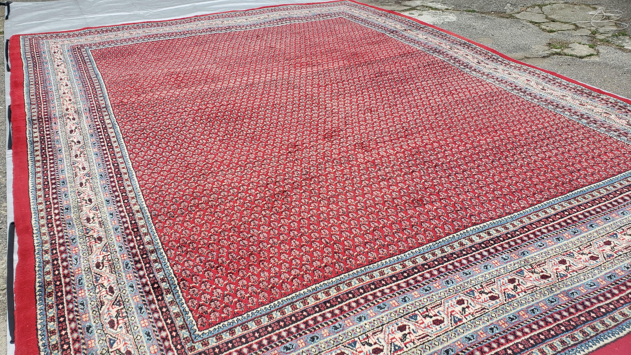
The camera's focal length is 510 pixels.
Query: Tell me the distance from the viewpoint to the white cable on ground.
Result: 4.08 m from the camera.
